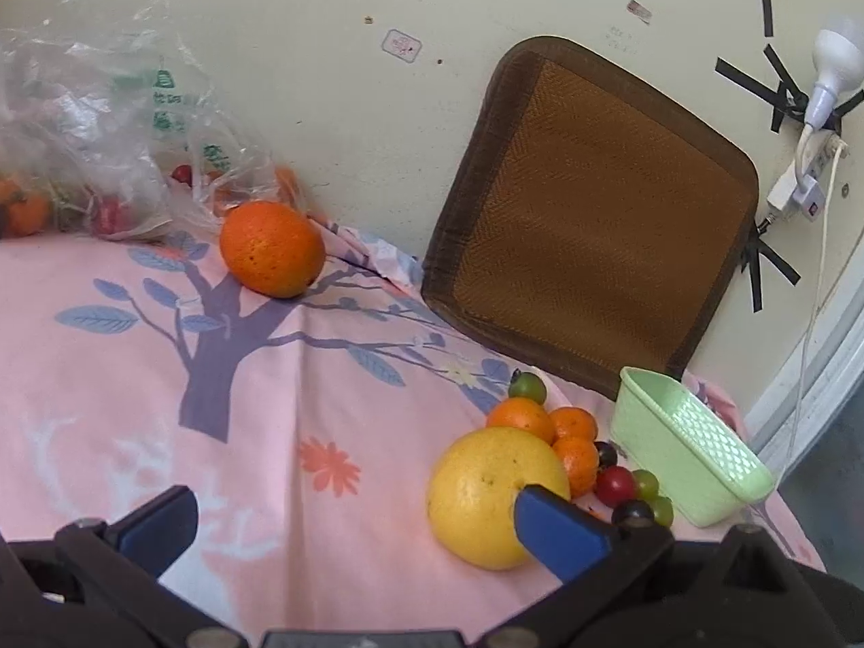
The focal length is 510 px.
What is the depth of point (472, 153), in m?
0.454
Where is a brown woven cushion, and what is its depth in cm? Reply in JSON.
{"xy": [589, 234], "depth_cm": 49.2}
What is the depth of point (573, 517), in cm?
11.0
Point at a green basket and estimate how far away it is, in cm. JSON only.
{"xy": [665, 428], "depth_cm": 35.2}
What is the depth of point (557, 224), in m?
0.488
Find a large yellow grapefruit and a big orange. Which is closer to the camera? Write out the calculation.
Large yellow grapefruit: at (476, 483), depth ≈ 20.2 cm
Big orange: at (272, 249), depth ≈ 31.7 cm
Comparison: 20.2 < 31.7
Closer to the camera: large yellow grapefruit
